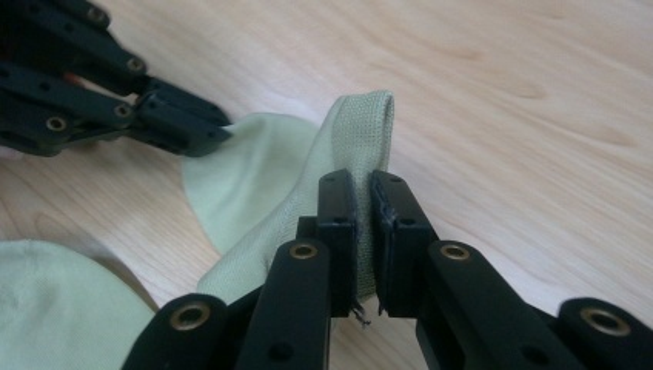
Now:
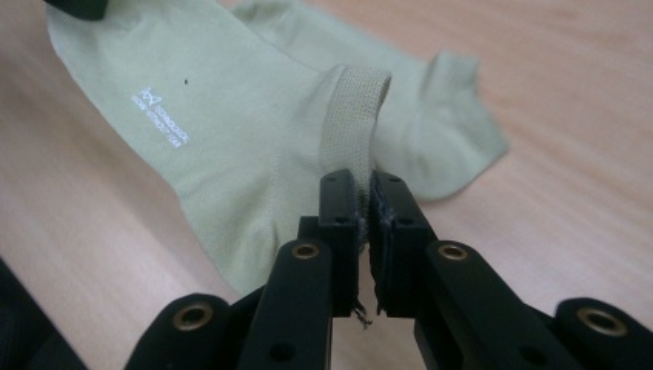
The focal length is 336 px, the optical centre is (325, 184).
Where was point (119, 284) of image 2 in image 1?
out of view
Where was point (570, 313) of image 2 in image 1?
on the gripper
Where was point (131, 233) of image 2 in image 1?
out of view
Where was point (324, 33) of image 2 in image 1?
[301, 140]
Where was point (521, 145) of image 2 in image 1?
hidden
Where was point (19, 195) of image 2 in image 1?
out of view
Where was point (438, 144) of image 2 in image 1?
hidden
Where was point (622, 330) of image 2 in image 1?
on the gripper
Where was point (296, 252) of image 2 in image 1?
on the gripper
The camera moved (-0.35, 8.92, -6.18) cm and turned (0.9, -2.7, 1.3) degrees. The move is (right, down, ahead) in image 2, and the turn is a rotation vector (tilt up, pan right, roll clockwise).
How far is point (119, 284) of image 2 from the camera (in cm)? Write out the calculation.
In image 1: out of view, so can't triangulate
Depth by eye ≈ 17.7 cm
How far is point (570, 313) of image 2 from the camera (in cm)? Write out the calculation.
In image 1: it moves with the camera, so can't triangulate
Depth by eye ≈ 5.5 cm
